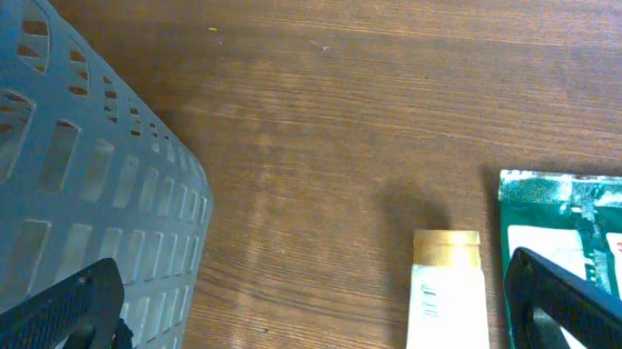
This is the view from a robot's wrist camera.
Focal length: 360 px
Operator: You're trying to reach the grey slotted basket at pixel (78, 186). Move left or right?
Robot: It's left for the grey slotted basket at pixel (78, 186).
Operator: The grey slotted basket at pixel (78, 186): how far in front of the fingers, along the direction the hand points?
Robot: 5.4cm along the approach axis.
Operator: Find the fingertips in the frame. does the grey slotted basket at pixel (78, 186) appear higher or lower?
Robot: In the frame, the grey slotted basket at pixel (78, 186) appears higher than the fingertips.
